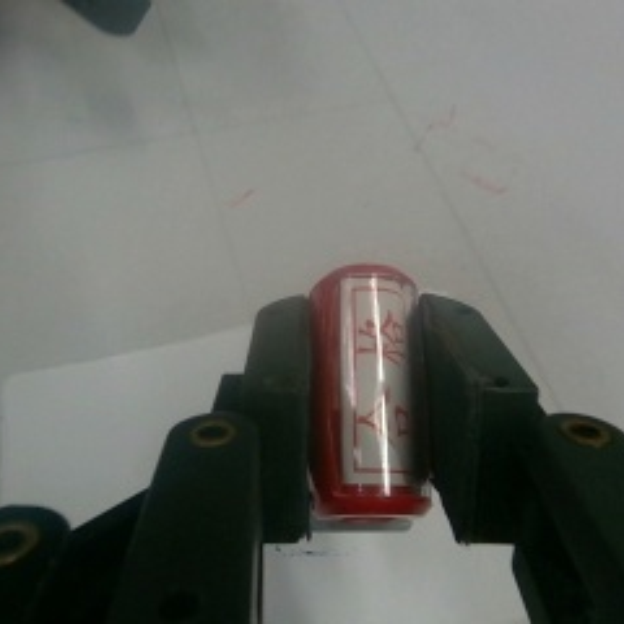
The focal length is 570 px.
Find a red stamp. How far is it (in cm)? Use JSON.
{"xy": [370, 386], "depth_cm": 9.2}
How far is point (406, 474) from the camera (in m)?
0.087
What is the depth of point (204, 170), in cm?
23.1
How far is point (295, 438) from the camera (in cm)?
7.7
